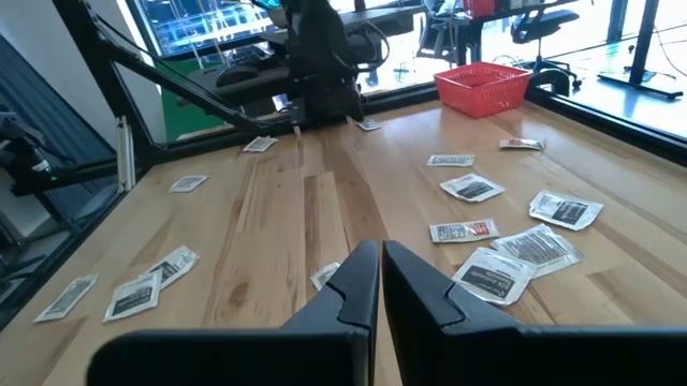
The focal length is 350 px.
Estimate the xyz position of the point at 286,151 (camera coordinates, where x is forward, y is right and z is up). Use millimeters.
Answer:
(628, -117, 76)

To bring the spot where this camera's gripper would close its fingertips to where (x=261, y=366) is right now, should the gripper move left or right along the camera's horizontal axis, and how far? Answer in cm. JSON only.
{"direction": "left", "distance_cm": 2.0}

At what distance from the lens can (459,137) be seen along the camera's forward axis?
1.752 ft

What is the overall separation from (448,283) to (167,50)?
12.685ft

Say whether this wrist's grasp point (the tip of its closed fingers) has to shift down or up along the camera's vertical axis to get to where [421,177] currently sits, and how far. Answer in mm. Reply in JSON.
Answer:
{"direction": "up", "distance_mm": 40}

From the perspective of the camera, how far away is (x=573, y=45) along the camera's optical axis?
3456mm

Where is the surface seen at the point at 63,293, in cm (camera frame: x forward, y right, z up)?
(37.9, -31.6, -10.9)

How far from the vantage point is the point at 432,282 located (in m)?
0.07

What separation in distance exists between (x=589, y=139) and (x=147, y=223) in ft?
2.00

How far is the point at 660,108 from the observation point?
247.9 cm

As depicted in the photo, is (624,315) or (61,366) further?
(61,366)

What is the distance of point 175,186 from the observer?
58.6 cm

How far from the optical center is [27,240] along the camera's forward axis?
2.48 m

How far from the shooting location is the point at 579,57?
3.45m

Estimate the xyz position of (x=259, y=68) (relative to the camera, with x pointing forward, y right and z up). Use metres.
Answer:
(0.977, -0.259, 0.355)

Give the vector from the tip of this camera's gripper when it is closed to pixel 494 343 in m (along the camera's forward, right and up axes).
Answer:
(-0.069, 0.006, 0.001)

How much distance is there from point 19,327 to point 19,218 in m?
3.00

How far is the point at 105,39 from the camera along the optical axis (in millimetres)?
586

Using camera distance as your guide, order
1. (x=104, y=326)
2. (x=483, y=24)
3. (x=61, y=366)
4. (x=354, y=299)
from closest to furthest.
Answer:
(x=354, y=299) < (x=61, y=366) < (x=104, y=326) < (x=483, y=24)

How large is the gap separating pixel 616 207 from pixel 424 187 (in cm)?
19.2

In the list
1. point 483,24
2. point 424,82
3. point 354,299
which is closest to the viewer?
point 354,299

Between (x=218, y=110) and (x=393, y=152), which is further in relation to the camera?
(x=218, y=110)

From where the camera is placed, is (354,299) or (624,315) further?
(624,315)

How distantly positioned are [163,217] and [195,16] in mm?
3407

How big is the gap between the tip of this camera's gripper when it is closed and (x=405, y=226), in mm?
263

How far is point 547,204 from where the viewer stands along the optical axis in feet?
1.16

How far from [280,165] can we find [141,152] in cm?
32.0
